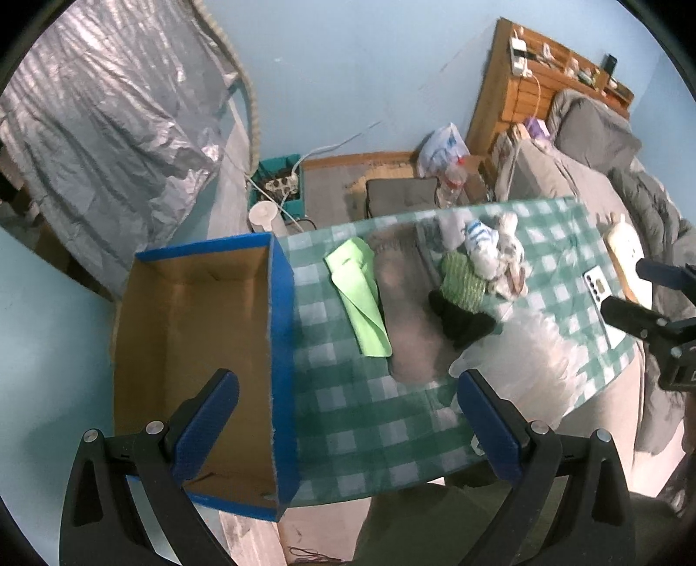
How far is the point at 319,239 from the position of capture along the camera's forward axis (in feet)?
1.320

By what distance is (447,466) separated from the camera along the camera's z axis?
27.7 centimetres

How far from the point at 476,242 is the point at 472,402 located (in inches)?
12.39

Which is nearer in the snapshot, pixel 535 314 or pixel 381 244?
pixel 535 314

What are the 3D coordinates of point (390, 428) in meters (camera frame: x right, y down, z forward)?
(0.056, 0.171, 0.302)

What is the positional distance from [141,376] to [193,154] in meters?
0.428

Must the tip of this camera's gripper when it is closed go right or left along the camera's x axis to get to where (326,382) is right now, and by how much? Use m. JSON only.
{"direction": "left", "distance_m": 0.026}

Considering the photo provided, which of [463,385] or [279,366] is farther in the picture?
[279,366]

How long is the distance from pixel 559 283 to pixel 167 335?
667 millimetres

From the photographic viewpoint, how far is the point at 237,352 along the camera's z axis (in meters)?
0.345

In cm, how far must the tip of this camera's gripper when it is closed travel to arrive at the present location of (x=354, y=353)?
21.5

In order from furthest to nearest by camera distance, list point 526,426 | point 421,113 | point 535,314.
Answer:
1. point 421,113
2. point 535,314
3. point 526,426

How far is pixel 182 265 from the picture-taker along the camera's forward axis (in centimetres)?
32.5

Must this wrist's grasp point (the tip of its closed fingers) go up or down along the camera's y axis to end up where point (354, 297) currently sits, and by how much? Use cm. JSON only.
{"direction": "up", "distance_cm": 2.8}

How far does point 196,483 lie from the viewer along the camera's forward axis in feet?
0.744

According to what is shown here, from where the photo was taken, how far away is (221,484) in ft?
0.794

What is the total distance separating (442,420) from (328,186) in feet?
4.226

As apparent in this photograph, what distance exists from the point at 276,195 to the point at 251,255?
102.1 centimetres

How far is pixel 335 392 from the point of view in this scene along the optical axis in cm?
32.4

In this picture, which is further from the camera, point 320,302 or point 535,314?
point 320,302

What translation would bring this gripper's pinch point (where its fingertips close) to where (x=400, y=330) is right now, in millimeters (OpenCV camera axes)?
(65, 11, 182)

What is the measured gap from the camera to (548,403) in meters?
0.206

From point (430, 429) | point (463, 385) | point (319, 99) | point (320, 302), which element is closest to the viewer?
point (463, 385)

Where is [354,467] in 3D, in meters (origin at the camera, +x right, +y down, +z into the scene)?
(0.010, 0.222, 0.285)

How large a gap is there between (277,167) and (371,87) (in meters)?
0.648

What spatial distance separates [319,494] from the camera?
272mm

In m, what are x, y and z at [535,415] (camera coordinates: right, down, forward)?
(0.200, 0.130, 0.207)
